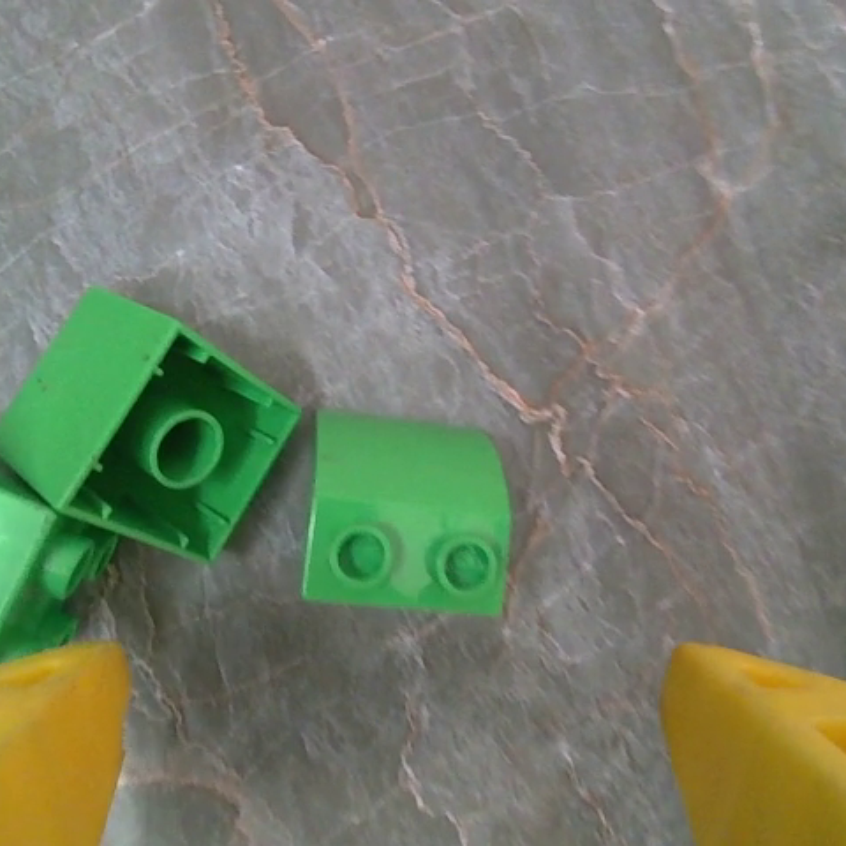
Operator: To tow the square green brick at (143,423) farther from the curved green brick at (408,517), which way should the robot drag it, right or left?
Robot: left
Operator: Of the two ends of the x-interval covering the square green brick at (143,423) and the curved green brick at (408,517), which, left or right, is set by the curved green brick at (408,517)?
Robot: right
